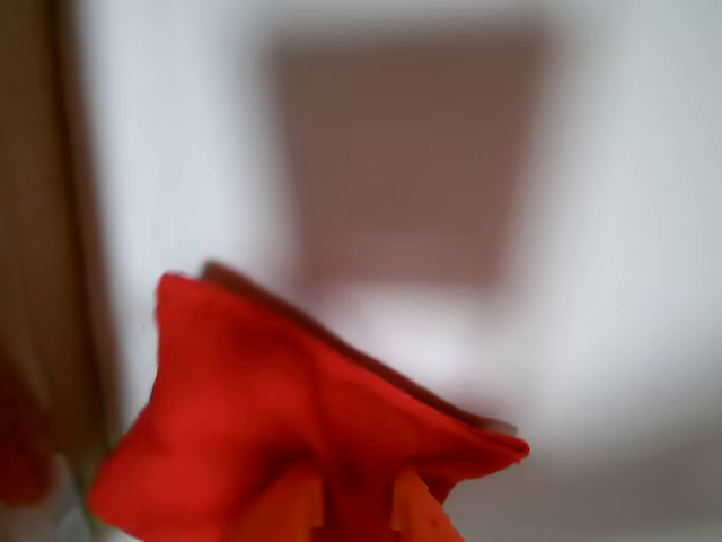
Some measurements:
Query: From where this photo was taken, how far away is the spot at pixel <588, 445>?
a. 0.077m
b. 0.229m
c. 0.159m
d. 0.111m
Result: d
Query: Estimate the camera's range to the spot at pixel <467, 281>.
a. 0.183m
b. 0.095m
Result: b
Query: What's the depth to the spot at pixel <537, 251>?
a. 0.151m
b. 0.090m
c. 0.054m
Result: b
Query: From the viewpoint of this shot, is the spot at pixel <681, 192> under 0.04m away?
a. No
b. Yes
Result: a
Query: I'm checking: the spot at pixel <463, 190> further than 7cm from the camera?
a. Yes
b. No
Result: a
